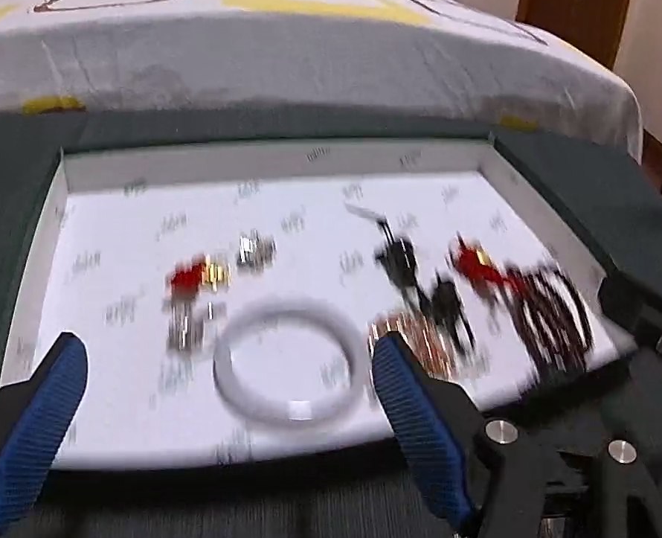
Looking at this photo, would you say the point at (x=297, y=397) is nearer to the camera than the point at (x=563, y=231)? Write 1 for yes and 0 for no.
1

farther from camera: the point at (x=208, y=483) than the point at (x=476, y=283)? Write 1 for yes and 0 for no.
0

What is the depth value of the point at (x=349, y=19) in inches?
~17.6 inches

Checking: how far is the point at (x=441, y=341) from my camera right now in inches?
~8.9 inches

Estimate the distance from the camera to the point at (x=456, y=196). (Unit: inches)
~13.1 inches

Not the pixel distance, the real one: how far is the point at (x=476, y=283) from the point at (x=297, y=397) in inches?
~5.2 inches

In three-dimensional space, how far apart are the point at (x=208, y=483) and the point at (x=456, y=196) in inches?
~10.4 inches

